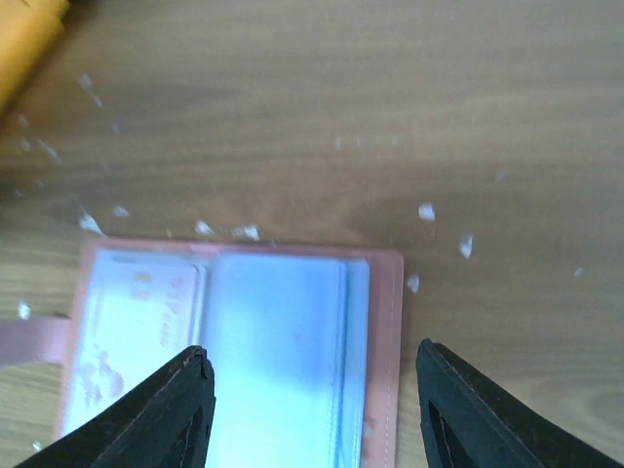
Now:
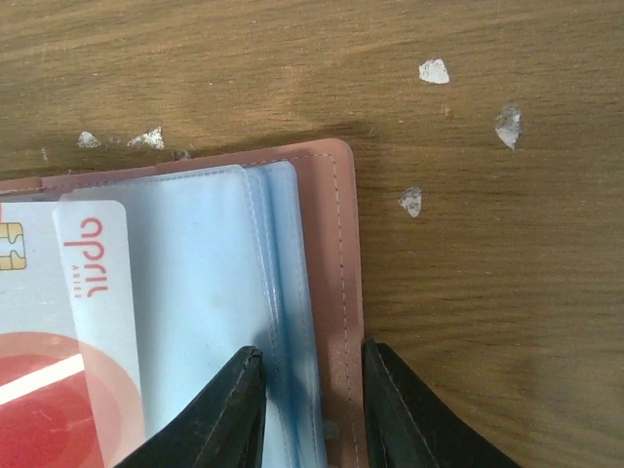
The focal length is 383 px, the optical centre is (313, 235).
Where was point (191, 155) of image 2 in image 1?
[276, 244]
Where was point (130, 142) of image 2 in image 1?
[234, 232]
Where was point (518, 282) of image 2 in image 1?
[471, 331]
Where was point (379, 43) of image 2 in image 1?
[395, 193]
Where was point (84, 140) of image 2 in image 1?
[200, 228]
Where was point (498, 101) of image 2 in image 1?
[459, 231]
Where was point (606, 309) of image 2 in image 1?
[518, 348]
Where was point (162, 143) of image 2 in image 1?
[257, 235]
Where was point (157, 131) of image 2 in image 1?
[254, 227]
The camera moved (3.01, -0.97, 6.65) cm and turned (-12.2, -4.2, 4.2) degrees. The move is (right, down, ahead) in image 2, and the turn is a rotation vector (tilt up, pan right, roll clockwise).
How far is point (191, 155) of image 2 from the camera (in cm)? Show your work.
In image 1: (276, 244)
Lens distortion: small
With the camera's turn undone = (276, 244) rotated by (12.2, 4.2, -4.2) degrees = (302, 163)
Shift in x = 302 - 191 = 111 px
Pixels from centre = 302 - 313 = -11 px
Depth = (focal length * move right - pixels from centre * move ahead) / shift = (383 * 3.01 - (-11) * 6.65) / 111 = (1152.83 - (-73.15)) / 111 = 1225.98 / 111 = 11.0 cm
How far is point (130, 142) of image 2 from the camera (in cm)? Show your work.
In image 1: (234, 232)
Lens distortion: small
With the camera's turn undone = (234, 232) rotated by (12.2, 4.2, -4.2) degrees = (258, 155)
Shift in x = 258 - 130 = 128 px
Pixels from centre = 258 - 313 = -55 px
Depth = (focal length * move right - pixels from centre * move ahead) / shift = (383 * 3.01 - (-55) * 6.65) / 128 = (1152.83 - (-365.75)) / 128 = 1518.58 / 128 = 11.9 cm
